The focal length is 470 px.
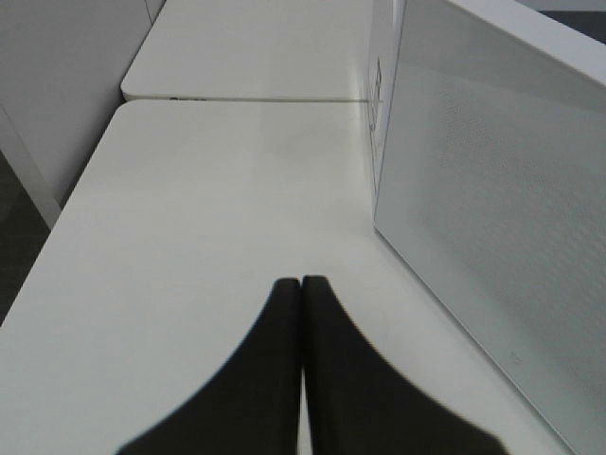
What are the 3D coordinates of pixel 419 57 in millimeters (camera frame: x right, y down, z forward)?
(83, -104, 327)

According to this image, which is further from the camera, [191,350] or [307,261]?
[307,261]

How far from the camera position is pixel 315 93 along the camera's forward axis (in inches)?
26.33

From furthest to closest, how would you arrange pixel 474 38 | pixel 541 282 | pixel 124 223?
pixel 124 223 > pixel 541 282 > pixel 474 38

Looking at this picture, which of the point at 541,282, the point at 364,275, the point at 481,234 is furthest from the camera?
the point at 364,275

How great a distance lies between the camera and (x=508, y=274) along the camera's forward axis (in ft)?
1.086

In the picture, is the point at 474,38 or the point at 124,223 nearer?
the point at 474,38

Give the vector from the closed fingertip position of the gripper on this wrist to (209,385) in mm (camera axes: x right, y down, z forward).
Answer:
(-14, -4, -46)

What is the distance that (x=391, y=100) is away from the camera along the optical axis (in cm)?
37.6

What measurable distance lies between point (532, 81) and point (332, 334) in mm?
223

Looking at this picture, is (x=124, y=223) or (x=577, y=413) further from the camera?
(x=124, y=223)

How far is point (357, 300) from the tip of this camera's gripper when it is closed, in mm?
322

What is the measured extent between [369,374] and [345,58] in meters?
0.707

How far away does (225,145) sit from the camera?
596mm

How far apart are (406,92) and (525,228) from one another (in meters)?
0.131

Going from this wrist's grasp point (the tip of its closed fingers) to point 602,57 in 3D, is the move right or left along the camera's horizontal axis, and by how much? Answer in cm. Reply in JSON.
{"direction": "right", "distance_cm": 14.8}

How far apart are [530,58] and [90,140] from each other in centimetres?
53.7

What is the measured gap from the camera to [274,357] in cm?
8.2

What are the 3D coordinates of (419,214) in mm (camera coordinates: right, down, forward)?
(103, 7, 404)

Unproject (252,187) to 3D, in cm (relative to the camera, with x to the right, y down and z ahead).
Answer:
(-5.7, -2.3, 54.3)

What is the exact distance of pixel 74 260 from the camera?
472 millimetres

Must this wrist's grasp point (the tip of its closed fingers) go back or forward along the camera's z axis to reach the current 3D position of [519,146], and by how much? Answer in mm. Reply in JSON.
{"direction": "forward", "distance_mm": 161}

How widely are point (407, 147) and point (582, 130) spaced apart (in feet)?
0.514

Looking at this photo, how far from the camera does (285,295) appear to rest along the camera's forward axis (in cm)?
10.6

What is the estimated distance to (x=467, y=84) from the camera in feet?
0.980

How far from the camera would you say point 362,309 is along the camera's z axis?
0.427m

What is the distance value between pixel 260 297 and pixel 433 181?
0.189 m
